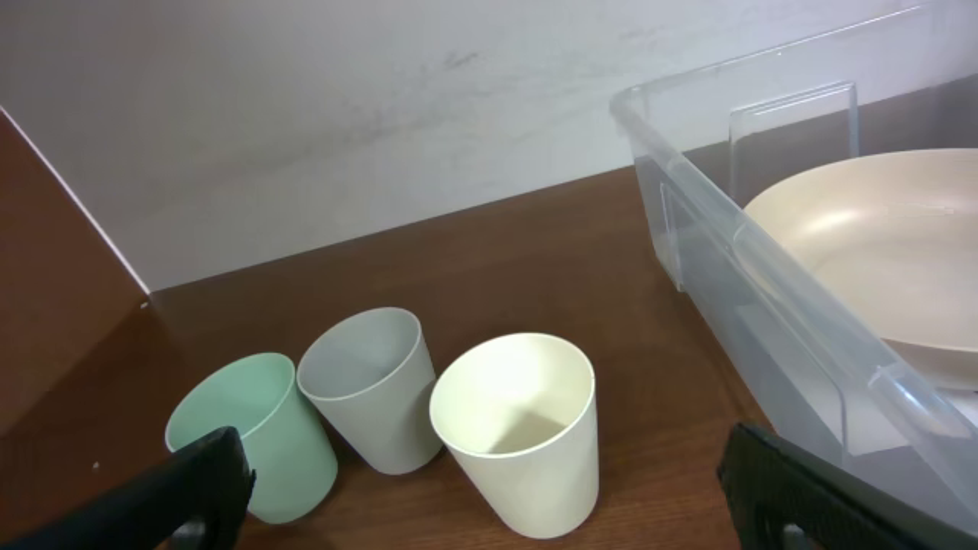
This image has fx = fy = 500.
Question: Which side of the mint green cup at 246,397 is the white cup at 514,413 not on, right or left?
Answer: left

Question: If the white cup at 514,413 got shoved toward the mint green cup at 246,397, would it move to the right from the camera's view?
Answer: no

